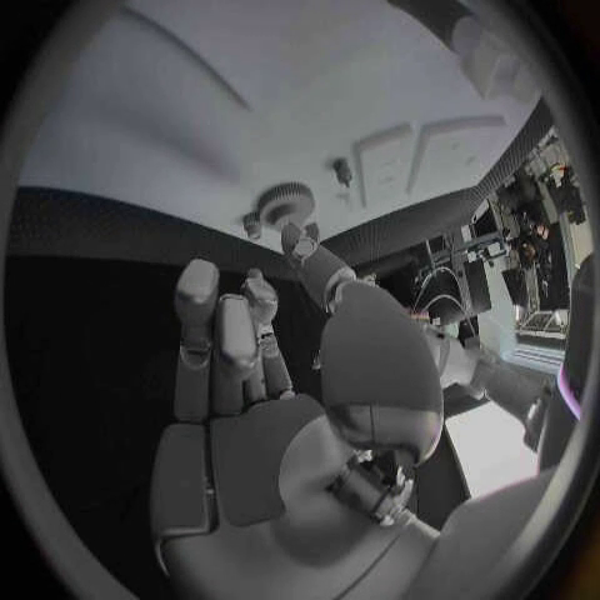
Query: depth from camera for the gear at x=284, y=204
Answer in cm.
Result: 15.2 centimeters
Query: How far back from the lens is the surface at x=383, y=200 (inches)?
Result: 7.9 inches
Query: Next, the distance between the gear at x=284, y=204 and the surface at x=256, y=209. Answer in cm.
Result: 3.6 centimeters
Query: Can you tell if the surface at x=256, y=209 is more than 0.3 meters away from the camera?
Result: no
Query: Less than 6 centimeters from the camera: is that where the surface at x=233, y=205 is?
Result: no
